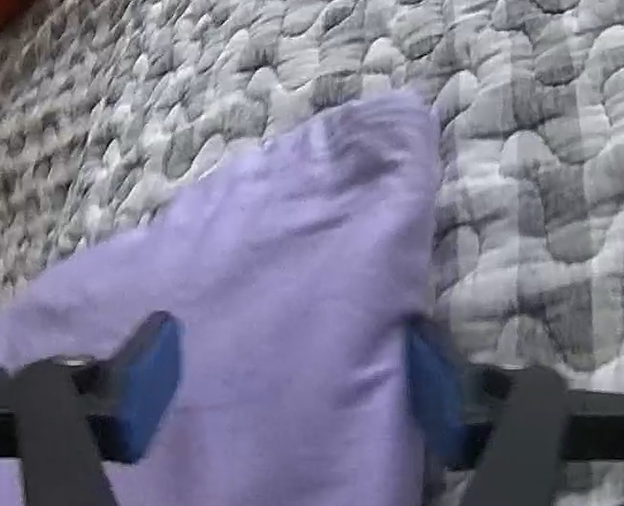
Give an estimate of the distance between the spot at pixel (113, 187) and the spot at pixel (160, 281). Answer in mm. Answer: 101 mm.
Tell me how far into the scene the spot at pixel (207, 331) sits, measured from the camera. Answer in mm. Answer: 179 mm.
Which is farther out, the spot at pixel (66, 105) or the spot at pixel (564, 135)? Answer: The spot at pixel (66, 105).
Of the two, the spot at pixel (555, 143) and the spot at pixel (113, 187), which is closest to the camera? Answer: The spot at pixel (555, 143).
